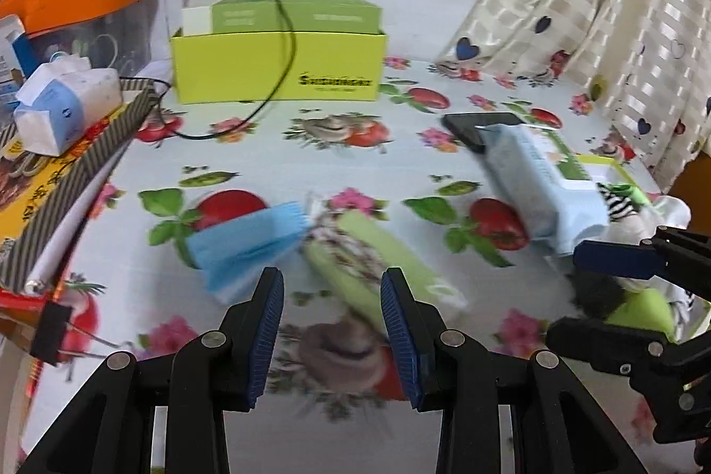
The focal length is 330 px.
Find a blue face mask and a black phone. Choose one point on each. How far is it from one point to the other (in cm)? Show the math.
Blue face mask: at (246, 244), depth ≈ 20.6 cm
Black phone: at (479, 128), depth ≈ 35.5 cm
Offset in the image plane ≈ 26.0 cm
Depth offset = 35.5 - 20.6 = 14.9 cm
Distance = √(offset in the image plane² + depth offset²) = √(26.0² + 14.9²) = 30.0 cm
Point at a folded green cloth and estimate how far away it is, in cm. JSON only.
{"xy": [374, 263], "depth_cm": 19.3}
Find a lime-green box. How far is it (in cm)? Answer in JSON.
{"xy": [278, 62], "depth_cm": 37.3}
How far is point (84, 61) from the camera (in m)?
0.338
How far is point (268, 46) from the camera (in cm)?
35.5
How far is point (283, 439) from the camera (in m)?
0.144
